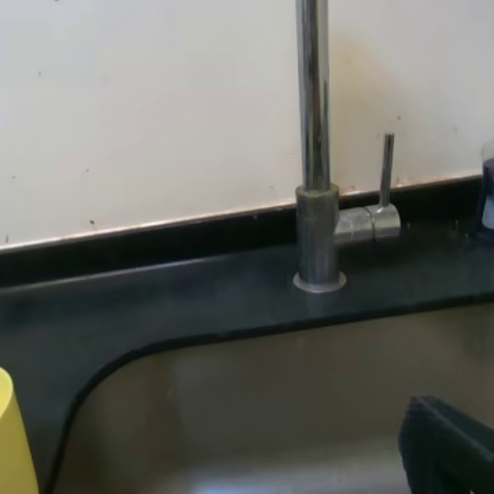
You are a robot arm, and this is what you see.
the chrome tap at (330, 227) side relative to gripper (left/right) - Right
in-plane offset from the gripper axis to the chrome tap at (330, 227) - Right 12.2 centimetres, then down 9.1 centimetres
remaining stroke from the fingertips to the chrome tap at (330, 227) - 28.8 centimetres
